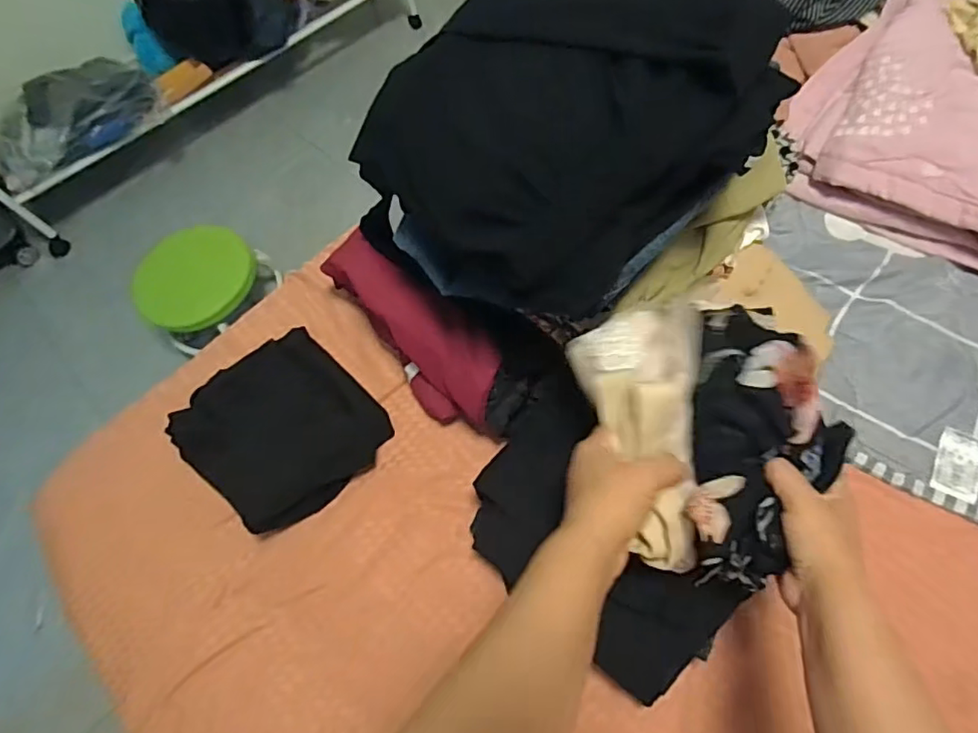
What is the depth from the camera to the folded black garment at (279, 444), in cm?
67.6
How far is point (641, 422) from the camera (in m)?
0.412
